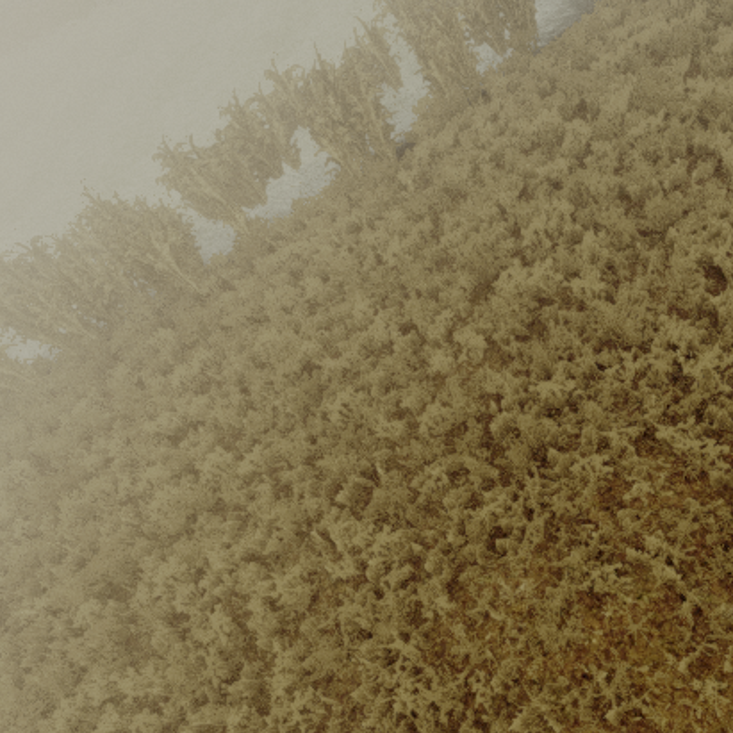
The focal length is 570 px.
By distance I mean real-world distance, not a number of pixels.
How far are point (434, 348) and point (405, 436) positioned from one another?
164 centimetres

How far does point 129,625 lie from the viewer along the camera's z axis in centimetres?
909

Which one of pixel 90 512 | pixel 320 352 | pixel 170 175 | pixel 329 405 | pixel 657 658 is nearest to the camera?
pixel 657 658

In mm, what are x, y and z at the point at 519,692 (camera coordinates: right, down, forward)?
(1734, 3666, 6081)

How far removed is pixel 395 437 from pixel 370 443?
0.43m

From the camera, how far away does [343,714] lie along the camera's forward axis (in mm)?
6956

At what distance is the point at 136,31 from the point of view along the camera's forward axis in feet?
98.1

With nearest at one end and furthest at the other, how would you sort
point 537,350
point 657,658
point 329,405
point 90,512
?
1. point 657,658
2. point 537,350
3. point 329,405
4. point 90,512

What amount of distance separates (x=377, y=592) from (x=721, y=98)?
9058 mm

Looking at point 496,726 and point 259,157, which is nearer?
point 496,726

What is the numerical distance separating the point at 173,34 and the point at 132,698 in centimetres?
2707

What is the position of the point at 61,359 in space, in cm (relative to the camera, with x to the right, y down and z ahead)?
(-692, -12, 1430)

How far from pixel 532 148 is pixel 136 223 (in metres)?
9.86

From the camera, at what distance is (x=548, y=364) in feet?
25.3

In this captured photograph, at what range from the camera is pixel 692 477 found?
20.8 feet

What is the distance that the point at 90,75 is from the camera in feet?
96.4

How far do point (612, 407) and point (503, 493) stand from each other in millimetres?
1933

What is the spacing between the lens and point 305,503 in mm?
8521

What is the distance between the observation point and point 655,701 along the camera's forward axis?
17.7 feet

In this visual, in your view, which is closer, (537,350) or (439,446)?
(537,350)

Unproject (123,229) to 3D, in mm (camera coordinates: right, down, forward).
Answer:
(-5283, -3027, 13719)

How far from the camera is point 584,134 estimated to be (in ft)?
31.9

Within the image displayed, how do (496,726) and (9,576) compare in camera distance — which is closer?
(496,726)
